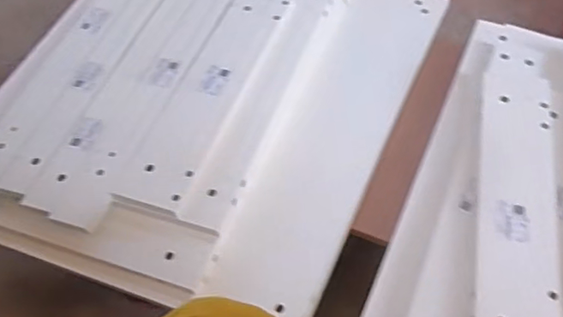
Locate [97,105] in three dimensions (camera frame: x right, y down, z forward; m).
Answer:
(-0.279, -0.080, 0.830)

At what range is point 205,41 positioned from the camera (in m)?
0.892

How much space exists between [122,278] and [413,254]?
0.384 m

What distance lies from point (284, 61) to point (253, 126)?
13.6 cm

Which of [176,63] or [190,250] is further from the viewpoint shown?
[176,63]

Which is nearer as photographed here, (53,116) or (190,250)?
(190,250)

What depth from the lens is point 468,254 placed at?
65.7 centimetres

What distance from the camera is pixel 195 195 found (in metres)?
0.738

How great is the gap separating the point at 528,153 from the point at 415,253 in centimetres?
22.5

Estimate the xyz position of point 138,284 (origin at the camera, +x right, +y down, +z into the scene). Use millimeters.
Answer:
(-187, 165, 711)

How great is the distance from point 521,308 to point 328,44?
1.702 ft

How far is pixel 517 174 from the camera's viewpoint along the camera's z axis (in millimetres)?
714

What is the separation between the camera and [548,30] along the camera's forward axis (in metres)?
1.092

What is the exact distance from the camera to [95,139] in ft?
2.629

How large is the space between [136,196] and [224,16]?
356 mm

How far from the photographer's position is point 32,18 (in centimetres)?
133.3

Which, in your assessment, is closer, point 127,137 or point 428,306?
point 428,306

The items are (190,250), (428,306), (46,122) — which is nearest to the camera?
(428,306)

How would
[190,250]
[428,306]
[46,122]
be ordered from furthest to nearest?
1. [46,122]
2. [190,250]
3. [428,306]

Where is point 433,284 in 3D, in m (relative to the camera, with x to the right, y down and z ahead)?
(0.190, 0.157, 0.648)

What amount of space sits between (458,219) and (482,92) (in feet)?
0.752

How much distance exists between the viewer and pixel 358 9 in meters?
0.961

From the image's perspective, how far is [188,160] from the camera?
76.3cm
